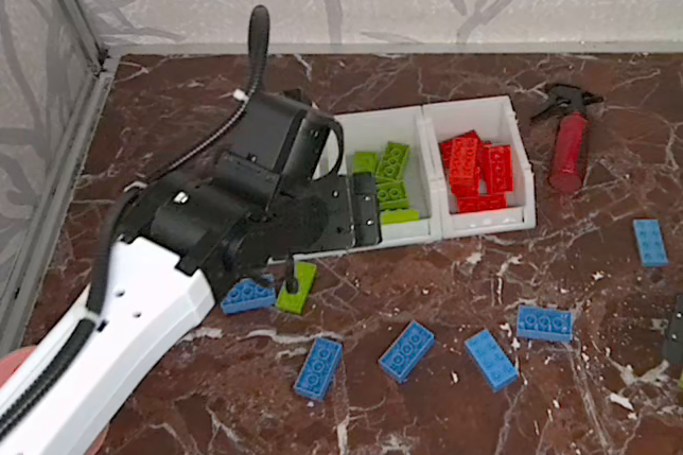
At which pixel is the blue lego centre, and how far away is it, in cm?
(404, 354), 89.6 cm
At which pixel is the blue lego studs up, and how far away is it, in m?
(494, 365), 0.893 m
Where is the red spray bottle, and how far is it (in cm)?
(568, 171), 104.4 cm
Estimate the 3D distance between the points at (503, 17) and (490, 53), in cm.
6.0
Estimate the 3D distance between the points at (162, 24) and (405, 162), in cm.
47.2
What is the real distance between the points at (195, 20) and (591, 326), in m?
0.76
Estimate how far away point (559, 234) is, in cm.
102.5
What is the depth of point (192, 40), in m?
1.26
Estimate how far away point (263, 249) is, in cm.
54.7
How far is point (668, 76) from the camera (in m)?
1.21
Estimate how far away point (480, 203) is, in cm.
102.6
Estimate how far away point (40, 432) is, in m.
0.42
